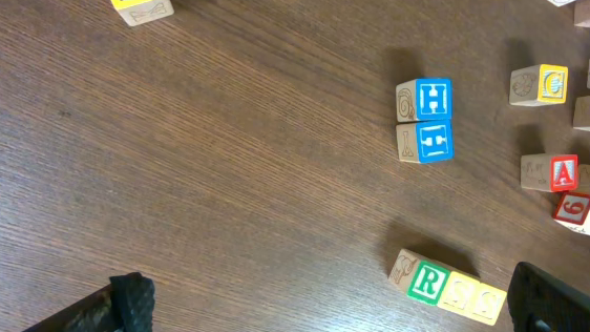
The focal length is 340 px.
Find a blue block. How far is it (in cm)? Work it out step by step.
Position in the image: (433, 131)
Edge pixels: (432, 121), (437, 160)
Span in the image = √((437 - 432)² + (160 - 121)²) = 39 px
Actual span ≈ 3.0 cm
Depth = focal length × actual span / span in the image = 340 × 3.0 / 39 = 26.2 cm
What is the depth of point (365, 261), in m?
0.281
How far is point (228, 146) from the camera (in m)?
0.247
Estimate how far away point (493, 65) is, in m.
0.303
